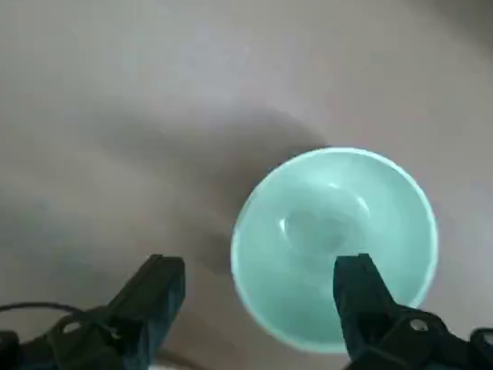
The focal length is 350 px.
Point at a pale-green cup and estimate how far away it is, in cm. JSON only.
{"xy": [332, 202], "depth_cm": 25.2}
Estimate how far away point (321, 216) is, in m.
0.252
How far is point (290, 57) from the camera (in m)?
0.246
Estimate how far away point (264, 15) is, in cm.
24.2
